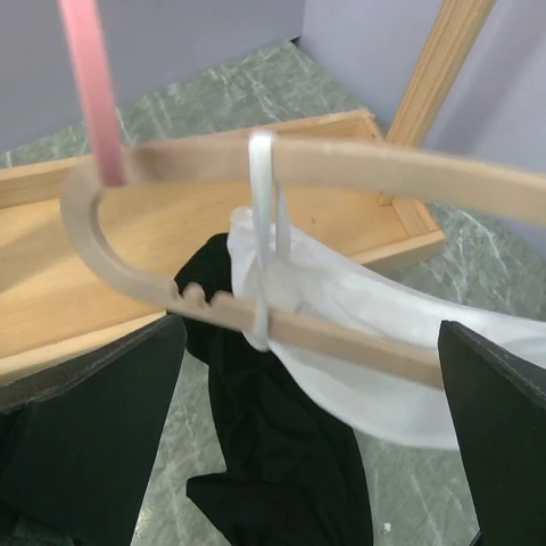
Query: fingertips to the right of the black garment at (292, 488)?
Options: Yes | No
Result: Yes
Query: is the white garment at (319, 283) down or up from the black garment at (292, 488) in the photo? one word answer
Options: up | down
Result: up
Query: would the gripper's fingertips end up short of the black garment at (292, 488) after going 0.01 m forward?
Options: No | Yes
Result: Yes
Query: Relative to the black garment at (292, 488), is the white garment at (319, 283) farther from or closer to the camera?
Options: farther | closer
Result: closer
